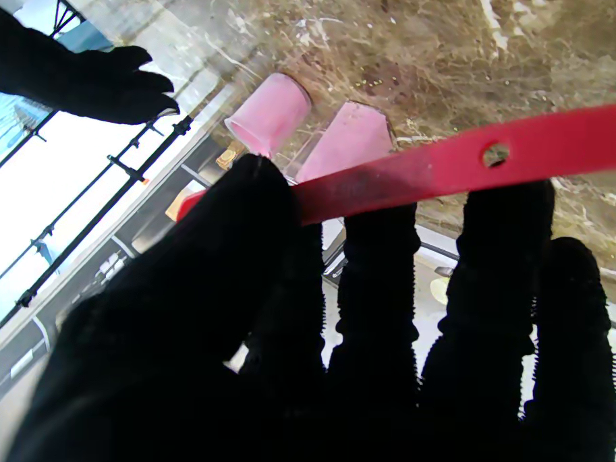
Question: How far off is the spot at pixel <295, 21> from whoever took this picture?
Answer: Estimated at 301mm.

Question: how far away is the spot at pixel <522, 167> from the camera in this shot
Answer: Approximately 82mm.

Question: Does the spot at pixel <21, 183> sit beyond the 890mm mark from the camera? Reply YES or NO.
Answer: YES

